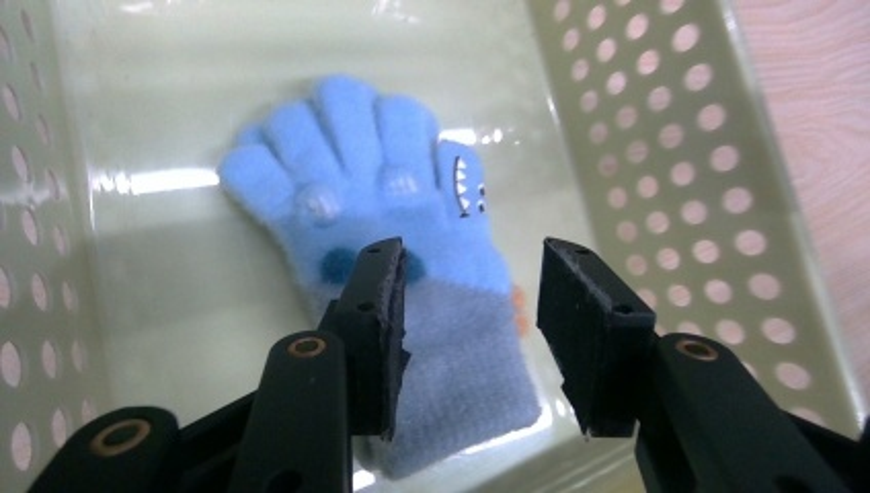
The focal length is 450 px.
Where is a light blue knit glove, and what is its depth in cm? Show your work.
Pixel: (380, 194)
Edges: (313, 95), (484, 441)
Span in pixels = √((484 − 313)² + (441 − 95)²) = 386 px
True span ≈ 12.8 cm
Distance from the camera = focal length × true span ÷ span in pixels = 450 × 12.8 ÷ 386 = 14.9 cm
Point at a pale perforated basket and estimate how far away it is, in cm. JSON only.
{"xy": [655, 124], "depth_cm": 17.2}
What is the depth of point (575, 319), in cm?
8.6
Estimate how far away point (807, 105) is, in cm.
31.0
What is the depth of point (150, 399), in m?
0.136
